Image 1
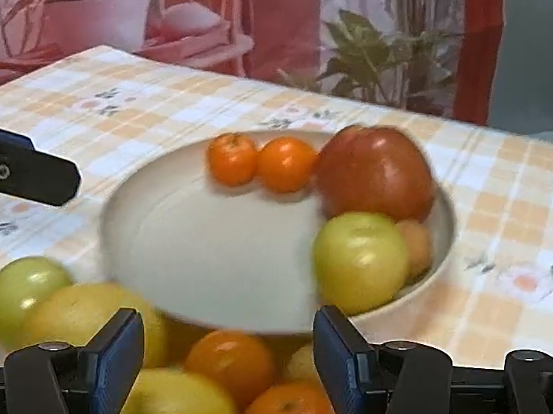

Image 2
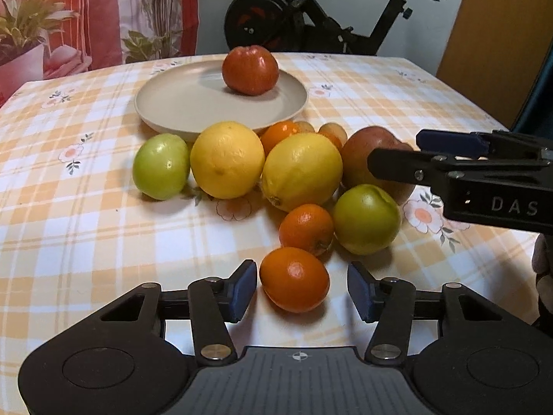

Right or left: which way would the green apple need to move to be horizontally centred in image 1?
Left

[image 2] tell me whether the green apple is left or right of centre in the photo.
Right

